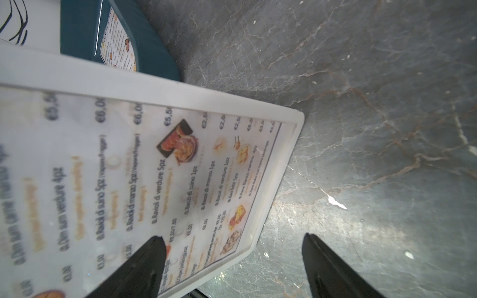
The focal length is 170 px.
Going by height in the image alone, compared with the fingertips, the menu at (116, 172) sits higher.
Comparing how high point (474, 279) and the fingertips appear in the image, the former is lower.
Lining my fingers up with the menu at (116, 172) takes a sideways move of 0.056m left.
